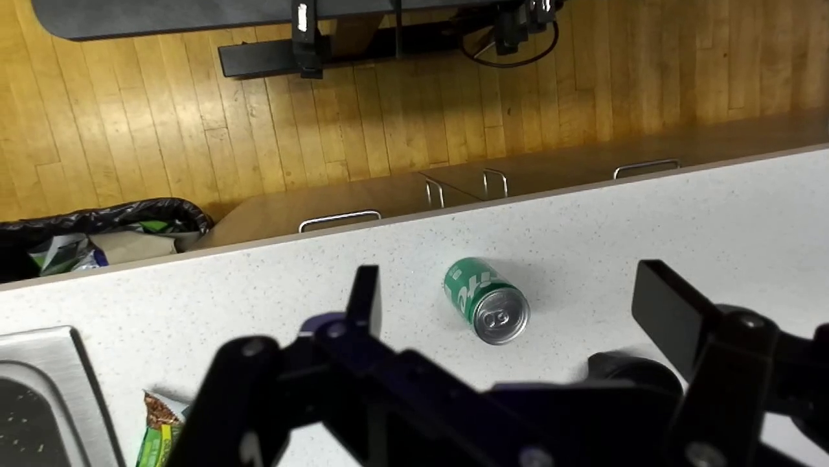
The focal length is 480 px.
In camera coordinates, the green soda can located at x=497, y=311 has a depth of 0.417 meters.
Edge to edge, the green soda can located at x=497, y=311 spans 0.050 meters.
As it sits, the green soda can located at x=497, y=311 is 0.112 meters tall.
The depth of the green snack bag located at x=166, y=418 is 0.472 meters.
